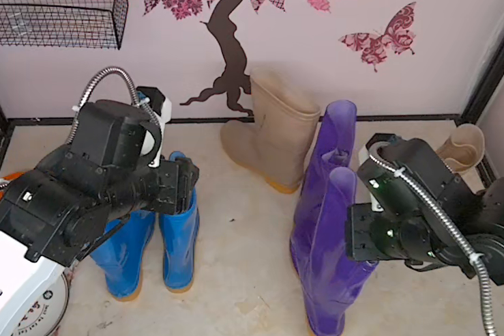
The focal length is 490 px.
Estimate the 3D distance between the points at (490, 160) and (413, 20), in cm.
40.4
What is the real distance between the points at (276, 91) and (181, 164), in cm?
41.7
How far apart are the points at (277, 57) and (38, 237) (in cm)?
85.3
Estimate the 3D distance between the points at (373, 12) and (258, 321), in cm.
68.6
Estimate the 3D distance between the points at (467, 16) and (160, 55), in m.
0.689
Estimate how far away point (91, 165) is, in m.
0.471
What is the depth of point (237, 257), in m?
0.988
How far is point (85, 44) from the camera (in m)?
0.898
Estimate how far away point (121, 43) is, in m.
0.906
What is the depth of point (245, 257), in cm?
98.6
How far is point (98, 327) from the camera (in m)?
0.899
